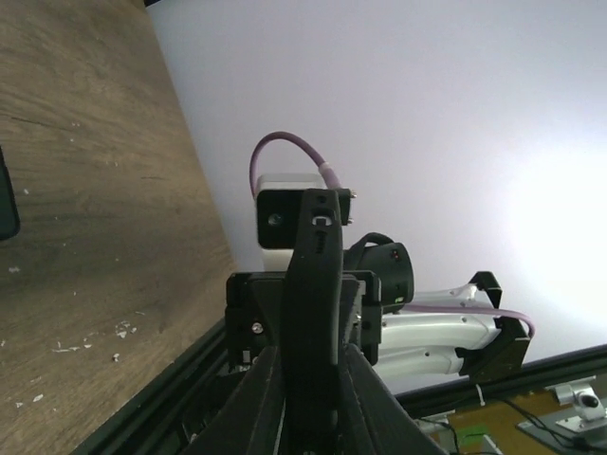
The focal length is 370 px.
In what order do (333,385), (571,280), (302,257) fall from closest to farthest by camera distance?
1. (333,385)
2. (302,257)
3. (571,280)

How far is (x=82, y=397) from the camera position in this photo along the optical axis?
327mm

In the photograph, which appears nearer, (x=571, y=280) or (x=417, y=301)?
(x=417, y=301)

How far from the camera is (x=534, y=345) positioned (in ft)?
2.470

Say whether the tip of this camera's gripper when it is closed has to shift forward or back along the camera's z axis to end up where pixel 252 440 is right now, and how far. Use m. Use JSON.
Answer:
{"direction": "back", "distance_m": 0.041}

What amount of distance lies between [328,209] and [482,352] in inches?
15.08

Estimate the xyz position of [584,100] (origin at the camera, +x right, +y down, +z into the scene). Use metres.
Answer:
(0.539, -0.252, 0.714)

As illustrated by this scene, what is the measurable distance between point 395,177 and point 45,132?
1.969 ft

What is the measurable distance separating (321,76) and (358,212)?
29.6cm

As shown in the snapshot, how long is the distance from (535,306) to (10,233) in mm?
858

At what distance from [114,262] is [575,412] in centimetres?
89.4

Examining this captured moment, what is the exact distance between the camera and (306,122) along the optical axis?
78.6 centimetres

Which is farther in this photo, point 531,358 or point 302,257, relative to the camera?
point 531,358

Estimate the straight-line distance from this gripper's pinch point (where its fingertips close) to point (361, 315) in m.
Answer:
0.164

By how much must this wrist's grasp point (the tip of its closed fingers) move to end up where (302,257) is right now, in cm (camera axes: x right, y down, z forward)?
(-0.2, -2.7, 1.3)

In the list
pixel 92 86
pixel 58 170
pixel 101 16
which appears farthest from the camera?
pixel 101 16

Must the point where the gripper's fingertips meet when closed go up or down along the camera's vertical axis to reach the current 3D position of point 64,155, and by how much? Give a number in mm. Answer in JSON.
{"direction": "up", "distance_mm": 117}

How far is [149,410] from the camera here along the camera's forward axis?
403 millimetres

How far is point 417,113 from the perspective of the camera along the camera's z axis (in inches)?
29.76

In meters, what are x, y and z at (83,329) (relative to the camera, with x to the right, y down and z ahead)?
(-0.214, 0.094, 0.352)

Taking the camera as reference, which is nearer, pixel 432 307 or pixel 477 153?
pixel 432 307

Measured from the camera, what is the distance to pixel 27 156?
1.160ft

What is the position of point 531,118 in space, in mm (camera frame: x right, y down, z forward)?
(444, -223, 728)

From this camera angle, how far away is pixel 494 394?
76.6 cm

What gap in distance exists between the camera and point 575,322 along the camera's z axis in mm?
748

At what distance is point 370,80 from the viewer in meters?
0.763

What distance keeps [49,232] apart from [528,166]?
2.624 feet
